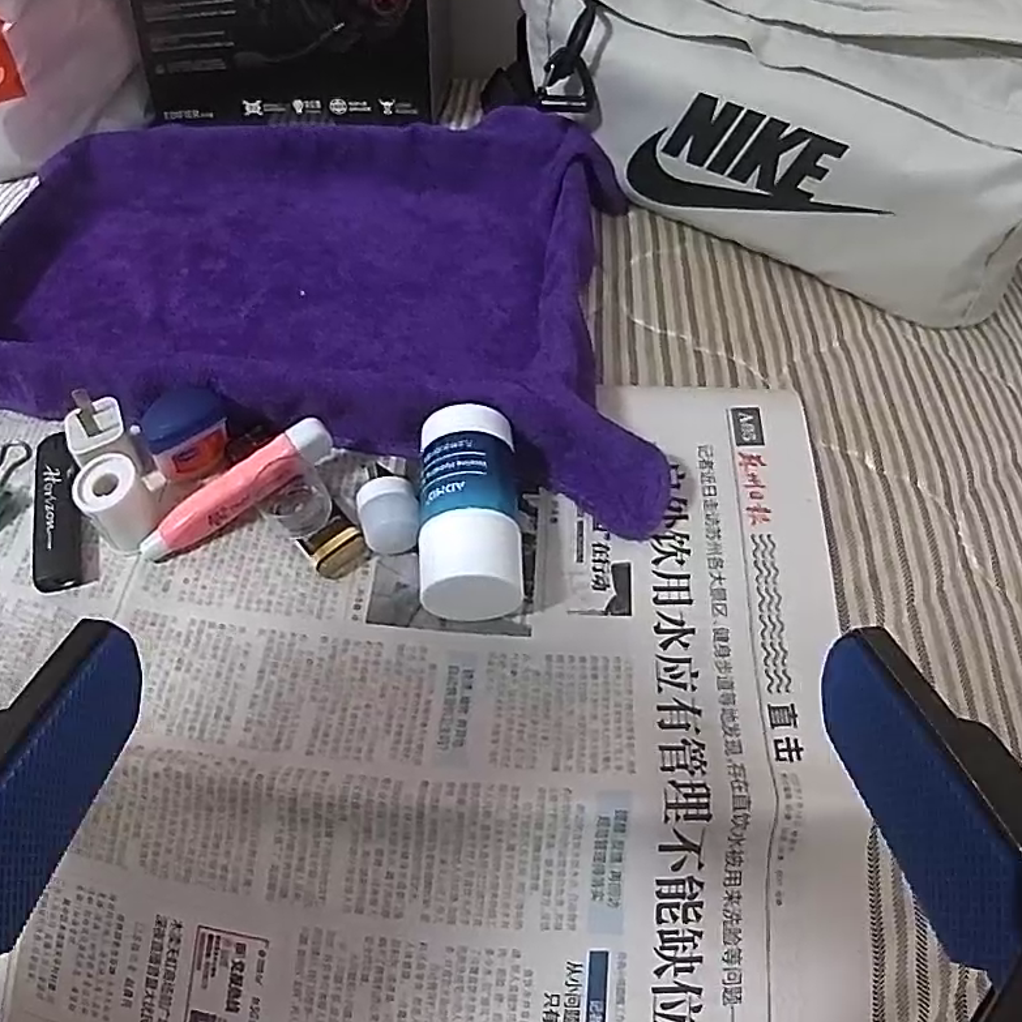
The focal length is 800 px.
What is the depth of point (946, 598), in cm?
27.9
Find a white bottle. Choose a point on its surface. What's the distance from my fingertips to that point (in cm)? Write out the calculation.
Where the fingertips would meet: at (489, 618), depth ≈ 12.9 cm
White bottle: at (469, 538), depth ≈ 26.9 cm
Ahead = object depth - fingertip depth = 26.9 - 12.9 = 14.0 cm
Right of the fingertips ≈ -0.6 cm
Down from the fingertips ≈ 1.1 cm
Distance = sqrt(ahead^2 + right^2 + down^2) = sqrt(14.0^2 + (-0.6)^2 + 1.1^2) = 14.1 cm
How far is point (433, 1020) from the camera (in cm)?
18.4
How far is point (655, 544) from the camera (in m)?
0.299
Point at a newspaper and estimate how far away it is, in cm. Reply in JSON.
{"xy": [403, 910], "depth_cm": 20.8}
